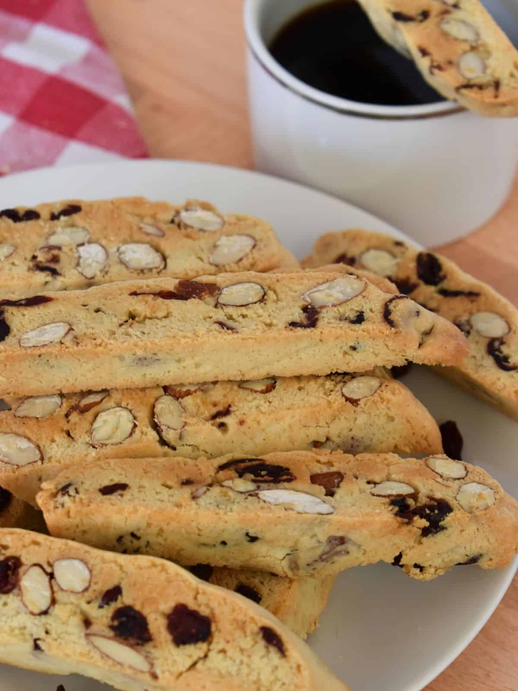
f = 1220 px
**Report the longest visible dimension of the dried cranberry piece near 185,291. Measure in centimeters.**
2.6 centimeters

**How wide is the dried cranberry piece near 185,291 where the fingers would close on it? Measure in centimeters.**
0.6 centimeters

